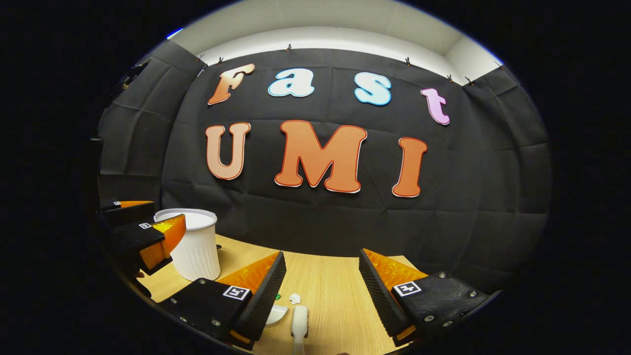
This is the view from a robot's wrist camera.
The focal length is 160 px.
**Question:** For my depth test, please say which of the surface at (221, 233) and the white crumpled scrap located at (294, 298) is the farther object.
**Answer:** The surface at (221, 233) lies farther out.

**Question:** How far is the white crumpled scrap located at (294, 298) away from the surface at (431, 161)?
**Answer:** Roughly 824 millimeters.

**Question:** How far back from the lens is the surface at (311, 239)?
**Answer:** The camera is 676 millimeters from the surface at (311, 239).

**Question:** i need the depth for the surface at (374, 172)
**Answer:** Estimated at 620 millimeters.

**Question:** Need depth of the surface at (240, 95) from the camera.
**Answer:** Its depth is about 642 millimeters.

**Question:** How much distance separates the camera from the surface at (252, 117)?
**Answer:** Its depth is about 634 millimeters.

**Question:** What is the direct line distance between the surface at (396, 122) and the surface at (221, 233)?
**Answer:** 1114 millimeters

